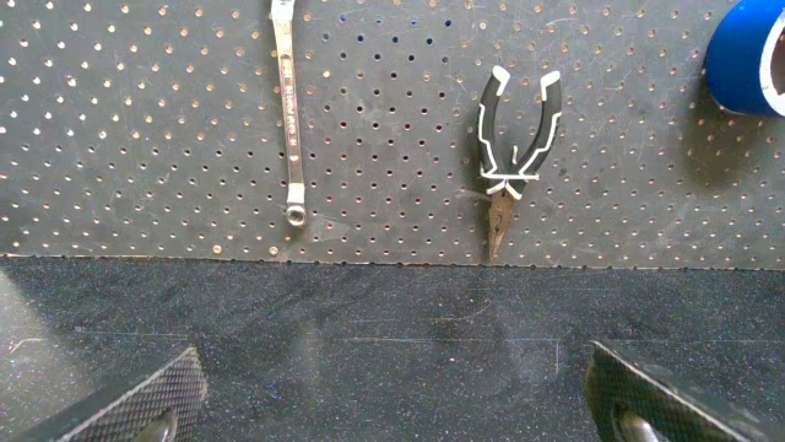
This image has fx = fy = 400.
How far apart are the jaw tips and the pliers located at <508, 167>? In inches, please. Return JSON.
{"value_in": 10.9}
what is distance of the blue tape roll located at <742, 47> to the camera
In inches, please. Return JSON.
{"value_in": 11.0}
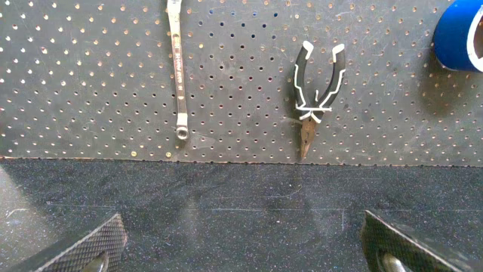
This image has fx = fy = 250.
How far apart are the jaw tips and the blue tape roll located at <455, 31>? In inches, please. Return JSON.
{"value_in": 13.8}
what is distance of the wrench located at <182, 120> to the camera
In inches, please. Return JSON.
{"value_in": 13.2}
